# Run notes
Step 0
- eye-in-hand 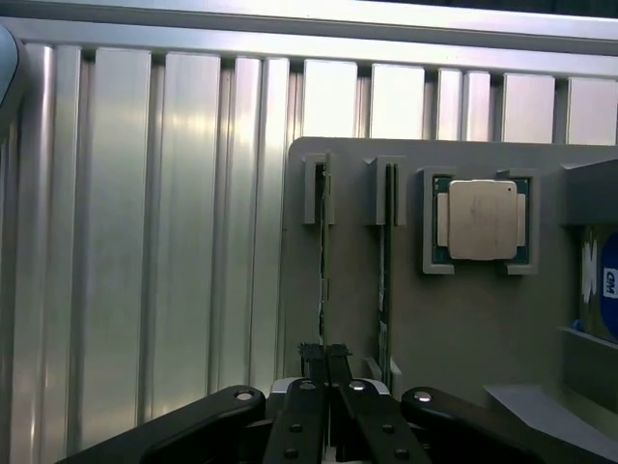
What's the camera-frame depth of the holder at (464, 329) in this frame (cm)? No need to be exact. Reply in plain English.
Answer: The holder at (464, 329) sits 22 cm from the camera.
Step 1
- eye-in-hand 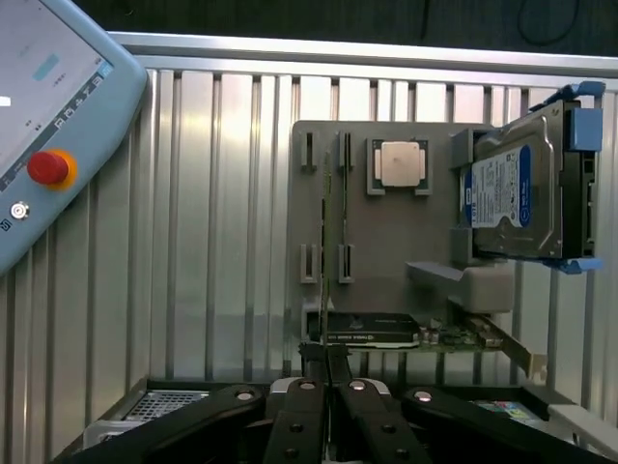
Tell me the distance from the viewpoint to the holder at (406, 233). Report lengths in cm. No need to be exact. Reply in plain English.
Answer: From where the picture was taken, the holder at (406, 233) is about 38 cm away.
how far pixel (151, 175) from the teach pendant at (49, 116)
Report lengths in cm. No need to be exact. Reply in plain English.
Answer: Going straight from pixel (151, 175) to the teach pendant at (49, 116) covers 10 cm.
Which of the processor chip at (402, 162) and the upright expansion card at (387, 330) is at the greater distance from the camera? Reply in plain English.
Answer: Given the processor chip at (402, 162) and the upright expansion card at (387, 330), the farther one from the lens is the processor chip.
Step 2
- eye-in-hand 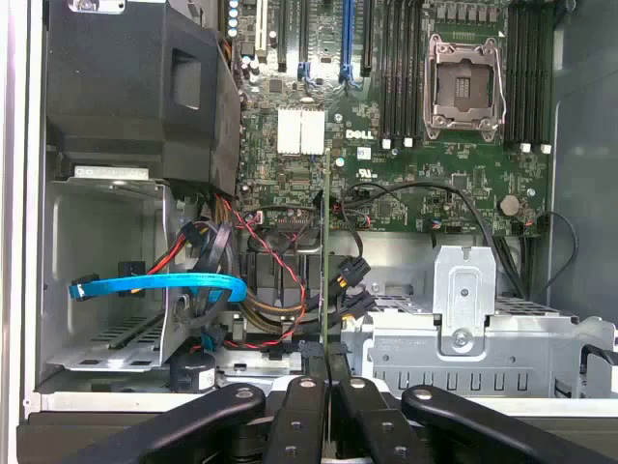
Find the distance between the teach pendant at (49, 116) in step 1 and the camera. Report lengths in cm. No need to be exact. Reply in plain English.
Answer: Relative to the camera, the teach pendant at (49, 116) in step 1 sits at a depth of 34 cm.
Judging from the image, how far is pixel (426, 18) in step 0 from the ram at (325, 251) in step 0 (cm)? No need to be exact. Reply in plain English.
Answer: Between pixel (426, 18) in step 0 and the ram at (325, 251) in step 0, the distance is 15 cm.
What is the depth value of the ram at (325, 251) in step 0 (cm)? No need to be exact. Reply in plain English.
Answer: The distance from the camera to the ram at (325, 251) in step 0 is 21 cm.
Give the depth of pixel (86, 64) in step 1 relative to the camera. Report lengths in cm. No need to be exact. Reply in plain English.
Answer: Pixel (86, 64) in step 1 has a depth from the camera of 34 cm.
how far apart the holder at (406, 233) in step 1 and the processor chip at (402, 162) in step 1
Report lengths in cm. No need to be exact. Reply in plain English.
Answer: The straight-line distance between the holder at (406, 233) in step 1 and the processor chip at (402, 162) in step 1 is 7 cm.
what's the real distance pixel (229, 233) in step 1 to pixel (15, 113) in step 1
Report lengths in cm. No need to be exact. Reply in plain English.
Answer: Pixel (229, 233) in step 1 and pixel (15, 113) in step 1 sit about 22 cm from each other.
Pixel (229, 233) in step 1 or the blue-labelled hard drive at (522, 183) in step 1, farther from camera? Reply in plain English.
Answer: When pixel (229, 233) in step 1 and the blue-labelled hard drive at (522, 183) in step 1 are compared by camera distance, the farther is pixel (229, 233) in step 1.
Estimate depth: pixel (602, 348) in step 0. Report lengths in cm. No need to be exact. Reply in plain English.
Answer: The camera sees pixel (602, 348) in step 0 at a depth of 19 cm.
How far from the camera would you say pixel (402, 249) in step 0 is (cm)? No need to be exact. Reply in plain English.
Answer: As far as I can tell, pixel (402, 249) in step 0 is 21 cm from the camera.
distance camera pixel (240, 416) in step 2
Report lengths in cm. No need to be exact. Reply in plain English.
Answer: Seen from the camera, pixel (240, 416) in step 2 lies at a depth of 9 cm.
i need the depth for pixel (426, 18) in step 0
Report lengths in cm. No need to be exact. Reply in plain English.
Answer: The camera sees pixel (426, 18) in step 0 at a depth of 22 cm.
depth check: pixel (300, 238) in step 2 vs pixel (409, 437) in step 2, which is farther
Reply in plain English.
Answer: Of the pair pixel (300, 238) in step 2 and pixel (409, 437) in step 2, the one farther out is pixel (300, 238) in step 2.
